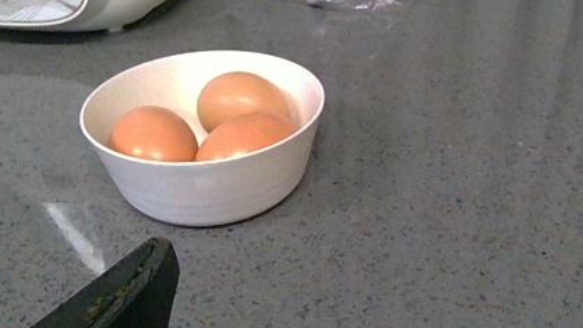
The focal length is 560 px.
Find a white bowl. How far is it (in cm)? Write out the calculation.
Location: (226, 190)
Opposite edges: (88, 138), (313, 138)
Apparent size = 313 − 88 = 225 px
Physical size ≈ 10.2 cm
Distance = focal length × physical size / apparent size = 560 × 10.2 / 225 = 25.4 cm
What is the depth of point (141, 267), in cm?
8.7
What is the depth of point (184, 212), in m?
0.25
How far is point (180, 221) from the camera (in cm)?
25.6
